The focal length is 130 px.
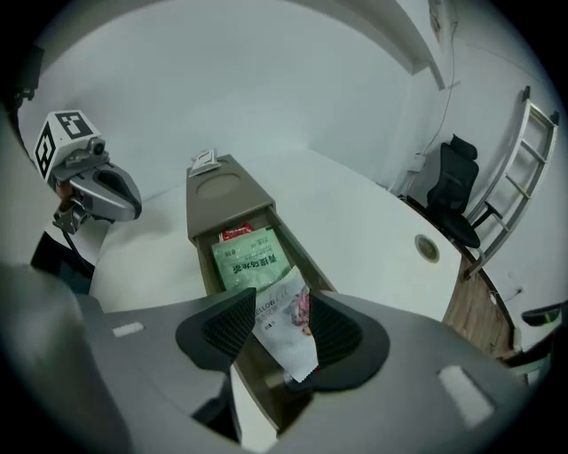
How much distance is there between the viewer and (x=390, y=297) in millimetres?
146

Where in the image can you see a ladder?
[516, 187]

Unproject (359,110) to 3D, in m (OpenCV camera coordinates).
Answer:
(0.376, -0.557, 0.483)

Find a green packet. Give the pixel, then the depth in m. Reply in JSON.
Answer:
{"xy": [249, 261], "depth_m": 0.166}

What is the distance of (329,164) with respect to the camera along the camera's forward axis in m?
0.407

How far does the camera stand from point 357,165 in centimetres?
76.3

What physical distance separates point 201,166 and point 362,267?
1.143ft

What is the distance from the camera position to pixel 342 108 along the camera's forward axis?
0.444m

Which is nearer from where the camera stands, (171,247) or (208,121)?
(171,247)

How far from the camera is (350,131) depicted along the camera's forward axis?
55.1 centimetres

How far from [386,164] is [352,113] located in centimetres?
74.2

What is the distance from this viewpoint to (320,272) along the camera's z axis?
129 mm

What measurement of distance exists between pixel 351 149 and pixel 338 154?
0.335ft

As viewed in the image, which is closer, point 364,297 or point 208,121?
point 364,297

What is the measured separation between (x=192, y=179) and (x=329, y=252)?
11.49 inches

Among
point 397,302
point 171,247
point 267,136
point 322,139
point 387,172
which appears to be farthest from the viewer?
point 387,172

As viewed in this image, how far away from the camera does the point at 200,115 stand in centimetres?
26.8

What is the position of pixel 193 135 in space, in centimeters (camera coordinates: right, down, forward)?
(-24.8, -24.9, 29.3)

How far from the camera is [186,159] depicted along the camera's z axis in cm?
32.4
